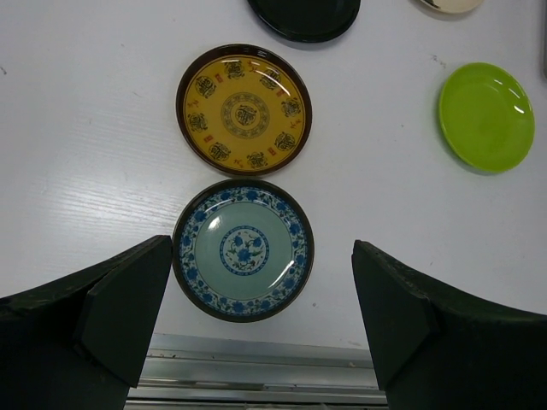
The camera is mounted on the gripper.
Q1. Tell me the distance from the camera to the point at x=185, y=12. Measure in cm. A rough figure will do.
A1. Roughly 38cm

Q2. Kindly provide the distance between the teal plate at x=244, y=249 and the point at x=489, y=309. Measure in cm. A rough figure will do.
A2. Roughly 30cm

Q3. Answer this for the image: the point at x=395, y=147 closer to the camera than the teal plate at x=244, y=249? Reply YES or NO.
A3. NO

Q4. distance camera the point at x=43, y=335
Measure in cm. A rough figure will do.
A4. Roughly 7cm

Q5. Is the point at x=101, y=196 more distant from the camera than 60cm? Reply YES or NO.
A5. NO

Q6. What distance is the point at x=183, y=156 from the camera at, in cm? A rough figure will do.
A6. Roughly 36cm

